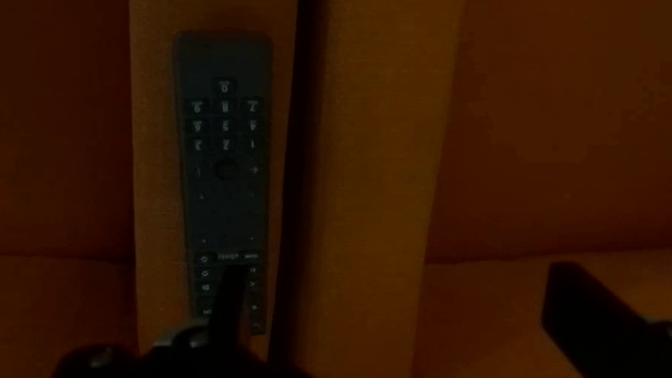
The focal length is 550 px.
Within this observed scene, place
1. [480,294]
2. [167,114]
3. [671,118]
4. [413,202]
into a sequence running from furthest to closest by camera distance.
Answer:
1. [671,118]
2. [480,294]
3. [413,202]
4. [167,114]

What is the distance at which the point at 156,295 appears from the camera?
34.4 centimetres

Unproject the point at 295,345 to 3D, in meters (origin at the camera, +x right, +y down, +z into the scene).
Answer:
(-0.027, 0.105, 0.362)

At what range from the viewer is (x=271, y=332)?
381mm

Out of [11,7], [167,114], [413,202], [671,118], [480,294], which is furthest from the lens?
[671,118]

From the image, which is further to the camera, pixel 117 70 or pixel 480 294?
pixel 480 294

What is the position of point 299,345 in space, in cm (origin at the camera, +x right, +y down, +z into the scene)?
(-2.4, 10.4, 35.9)

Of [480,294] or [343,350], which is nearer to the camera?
[343,350]

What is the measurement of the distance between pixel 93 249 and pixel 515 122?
1.396 ft

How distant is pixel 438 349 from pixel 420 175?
18.2 centimetres

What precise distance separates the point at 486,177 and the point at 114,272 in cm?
37.4

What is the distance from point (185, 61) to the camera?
0.26 m

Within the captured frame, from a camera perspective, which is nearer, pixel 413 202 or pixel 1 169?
pixel 413 202

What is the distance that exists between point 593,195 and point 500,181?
0.391 feet

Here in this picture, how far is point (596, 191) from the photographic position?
0.62 meters

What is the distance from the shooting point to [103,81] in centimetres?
45.1

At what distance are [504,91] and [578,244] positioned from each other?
0.21 m

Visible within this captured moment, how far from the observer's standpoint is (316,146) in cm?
31.3

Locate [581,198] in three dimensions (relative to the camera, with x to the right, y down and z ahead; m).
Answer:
(0.266, 0.011, 0.620)

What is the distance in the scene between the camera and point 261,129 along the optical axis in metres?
0.28

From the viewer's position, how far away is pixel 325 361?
0.35 metres

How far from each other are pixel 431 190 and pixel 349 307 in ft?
0.29

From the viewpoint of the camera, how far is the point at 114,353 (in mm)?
105
